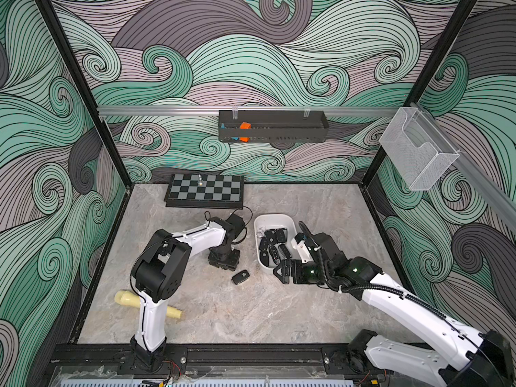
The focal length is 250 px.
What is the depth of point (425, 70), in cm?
85.6
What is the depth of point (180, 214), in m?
1.12
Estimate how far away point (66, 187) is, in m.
0.83
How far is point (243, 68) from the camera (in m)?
0.87
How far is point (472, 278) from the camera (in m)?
0.72
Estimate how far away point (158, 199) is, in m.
1.18
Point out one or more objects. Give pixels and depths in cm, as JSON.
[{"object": "orange block in tray", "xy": [244, 125], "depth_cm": 88.0}, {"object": "black chessboard", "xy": [184, 190], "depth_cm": 116.8}]
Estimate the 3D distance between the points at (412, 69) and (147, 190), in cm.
116.4
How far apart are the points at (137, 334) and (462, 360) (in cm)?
65.7
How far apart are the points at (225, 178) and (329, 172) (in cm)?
51.4
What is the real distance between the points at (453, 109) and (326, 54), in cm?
43.3
